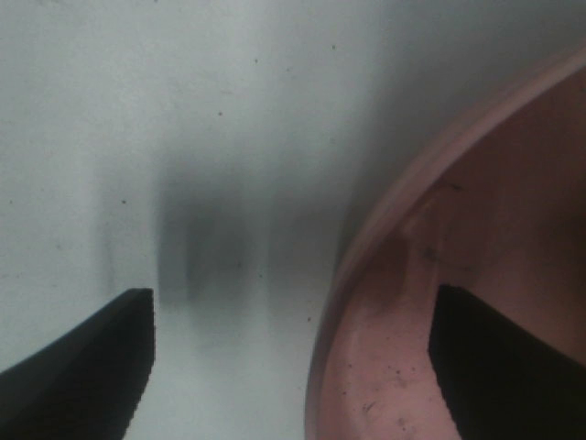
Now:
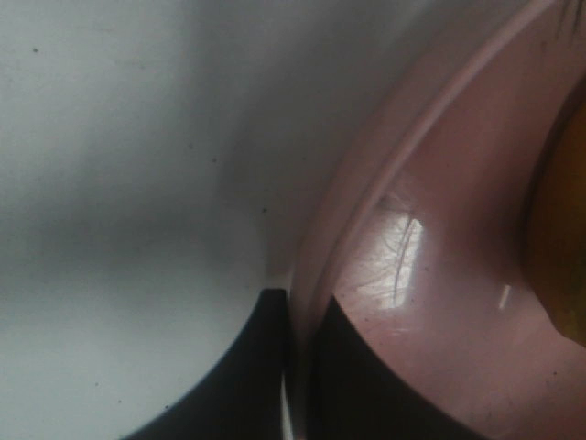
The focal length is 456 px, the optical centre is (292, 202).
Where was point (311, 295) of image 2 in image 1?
on the gripper
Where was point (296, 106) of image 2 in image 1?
[332, 238]
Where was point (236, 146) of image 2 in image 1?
[281, 272]
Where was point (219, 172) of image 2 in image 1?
[267, 294]
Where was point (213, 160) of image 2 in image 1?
[262, 284]
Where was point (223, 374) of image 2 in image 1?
on the gripper
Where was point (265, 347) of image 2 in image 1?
on the gripper
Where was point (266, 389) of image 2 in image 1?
on the gripper
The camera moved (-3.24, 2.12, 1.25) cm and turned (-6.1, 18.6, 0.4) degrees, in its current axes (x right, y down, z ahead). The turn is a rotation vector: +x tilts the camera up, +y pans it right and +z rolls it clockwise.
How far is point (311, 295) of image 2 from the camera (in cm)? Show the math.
Same point in image 1: it moves with the camera, so can't triangulate
Depth ≈ 10.9 cm
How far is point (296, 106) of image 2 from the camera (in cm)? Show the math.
Same point in image 1: (332, 238)
Lens distortion: small
Without the rotation = (332, 238) rotated by (6.1, -18.6, -0.4) degrees = (182, 189)
Shift in x = 182 − 296 = -114 px
Pixels from centre = 182 − 292 = -110 px
Depth = (focal length × move right − pixels from centre × move ahead) / shift = (456 × (-3.24) − (-110) × 1.25) / (-114) = (-1477.44 − (-137.5)) / (-114) = -1339.94 / (-114) = 11.8 cm
